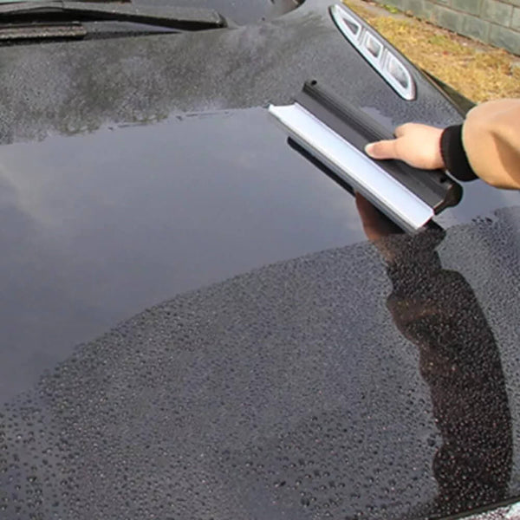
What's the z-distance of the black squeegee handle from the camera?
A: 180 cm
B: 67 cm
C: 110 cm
A

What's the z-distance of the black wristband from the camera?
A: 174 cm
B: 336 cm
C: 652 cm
A

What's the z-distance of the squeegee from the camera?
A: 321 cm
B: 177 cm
B

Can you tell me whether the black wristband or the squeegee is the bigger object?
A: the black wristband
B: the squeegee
B

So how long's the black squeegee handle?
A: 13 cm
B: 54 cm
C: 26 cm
C

